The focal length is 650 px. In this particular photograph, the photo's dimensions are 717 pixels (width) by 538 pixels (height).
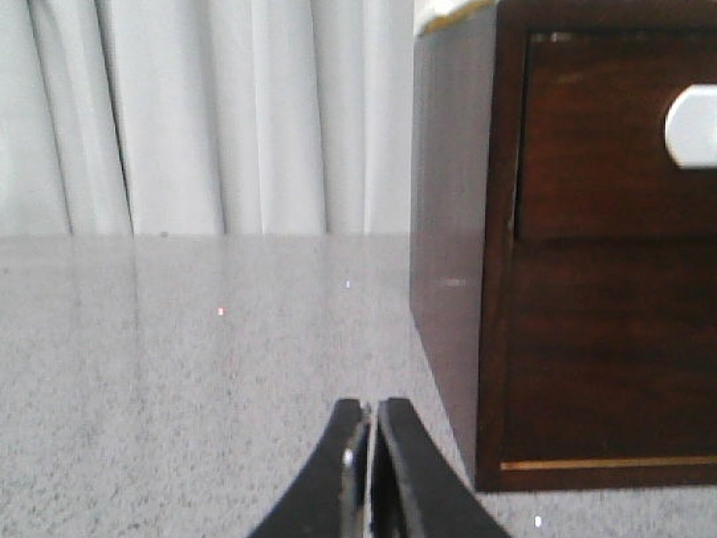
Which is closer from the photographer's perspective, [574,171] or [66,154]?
[574,171]

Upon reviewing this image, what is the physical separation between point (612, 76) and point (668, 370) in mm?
129

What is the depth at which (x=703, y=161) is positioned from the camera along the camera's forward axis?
25.6 cm

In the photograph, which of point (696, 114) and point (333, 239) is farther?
point (333, 239)

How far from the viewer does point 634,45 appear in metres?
0.248

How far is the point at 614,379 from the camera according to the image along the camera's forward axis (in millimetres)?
286

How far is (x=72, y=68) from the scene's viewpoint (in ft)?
2.346

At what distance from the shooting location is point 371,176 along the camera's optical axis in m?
0.758

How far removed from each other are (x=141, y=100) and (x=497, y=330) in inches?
22.76

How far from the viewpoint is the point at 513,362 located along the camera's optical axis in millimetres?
282

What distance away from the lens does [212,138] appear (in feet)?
2.458

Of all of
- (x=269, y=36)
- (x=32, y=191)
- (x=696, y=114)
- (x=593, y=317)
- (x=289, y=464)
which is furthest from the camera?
(x=32, y=191)

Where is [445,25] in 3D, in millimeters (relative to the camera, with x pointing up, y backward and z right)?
(124, -333, 45)

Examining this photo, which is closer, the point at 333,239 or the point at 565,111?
the point at 565,111

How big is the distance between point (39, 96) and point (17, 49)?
50mm

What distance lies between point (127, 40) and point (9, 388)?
1.430 feet

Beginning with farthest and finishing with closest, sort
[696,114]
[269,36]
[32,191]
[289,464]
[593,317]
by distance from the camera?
[32,191] → [269,36] → [289,464] → [593,317] → [696,114]

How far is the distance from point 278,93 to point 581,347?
529 millimetres

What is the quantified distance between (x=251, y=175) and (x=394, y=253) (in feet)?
0.652

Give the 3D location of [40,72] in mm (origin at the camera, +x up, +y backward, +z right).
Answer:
(215, -725, -347)

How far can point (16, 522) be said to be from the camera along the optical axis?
0.285 metres

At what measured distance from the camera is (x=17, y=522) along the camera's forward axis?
285 millimetres

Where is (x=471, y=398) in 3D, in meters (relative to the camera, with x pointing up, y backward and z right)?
(-0.059, -0.296, 0.051)
